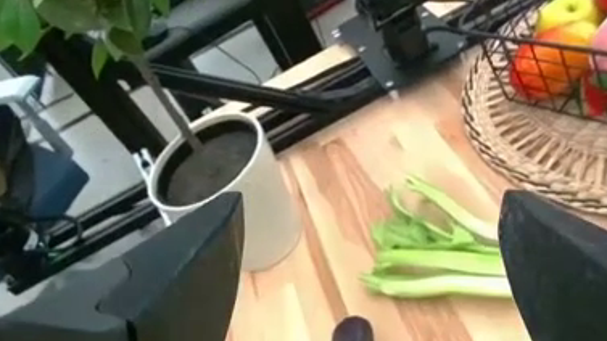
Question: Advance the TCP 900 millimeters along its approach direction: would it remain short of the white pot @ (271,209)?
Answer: No

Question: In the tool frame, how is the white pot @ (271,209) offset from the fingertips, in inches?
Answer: Left: 2.7 inches; down: 8.6 inches; forward: 15.0 inches

